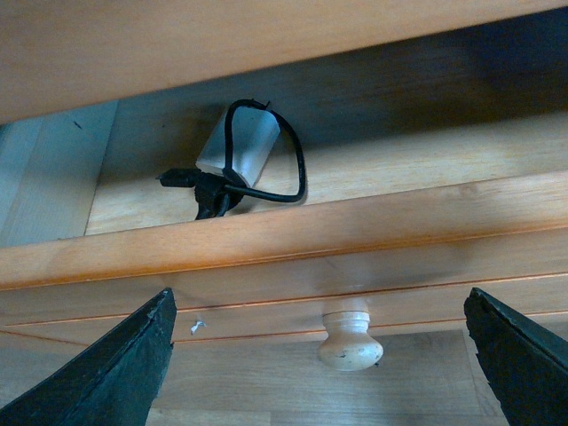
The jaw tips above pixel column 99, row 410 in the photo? yes
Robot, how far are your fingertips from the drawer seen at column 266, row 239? 2.5 cm
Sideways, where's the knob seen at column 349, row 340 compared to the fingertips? right 1.5 cm
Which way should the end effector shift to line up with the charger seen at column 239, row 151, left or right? left
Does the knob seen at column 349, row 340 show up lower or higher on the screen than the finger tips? lower
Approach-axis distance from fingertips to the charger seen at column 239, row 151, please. 12.6 cm
